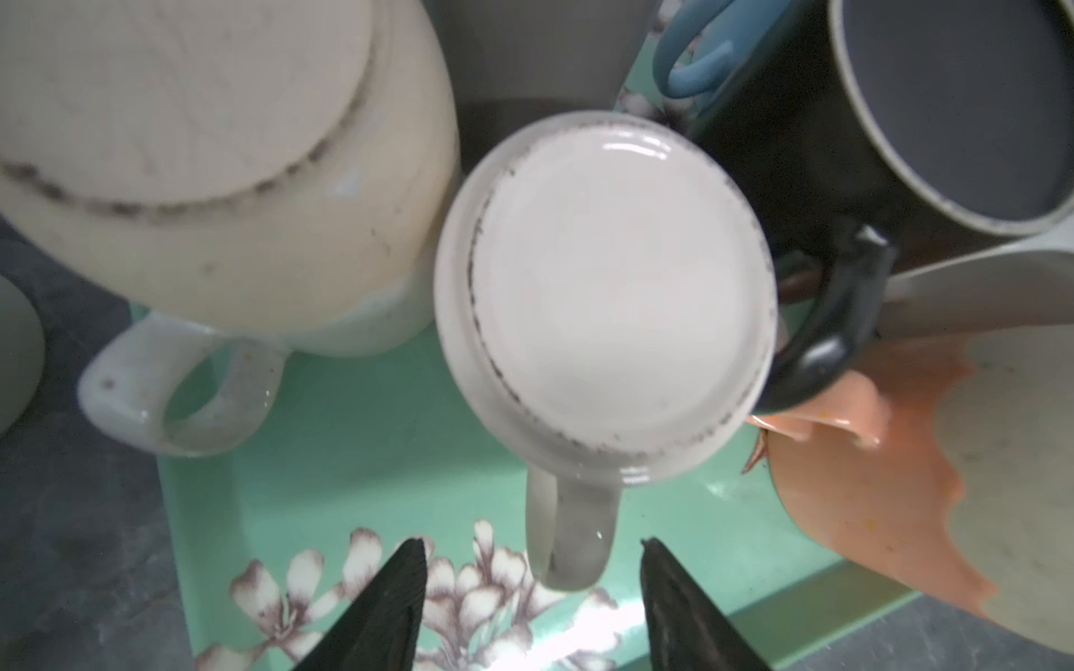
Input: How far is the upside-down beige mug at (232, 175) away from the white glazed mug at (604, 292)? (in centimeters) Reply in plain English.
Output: The distance from the upside-down beige mug at (232, 175) to the white glazed mug at (604, 292) is 6.6 centimetres.
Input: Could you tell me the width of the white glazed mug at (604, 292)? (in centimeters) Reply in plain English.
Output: The real-world width of the white glazed mug at (604, 292) is close to 7.5 centimetres.
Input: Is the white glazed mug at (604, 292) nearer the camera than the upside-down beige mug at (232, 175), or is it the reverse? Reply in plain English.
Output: Weighing the white glazed mug at (604, 292) against the upside-down beige mug at (232, 175) for camera distance, the nearer is the upside-down beige mug.
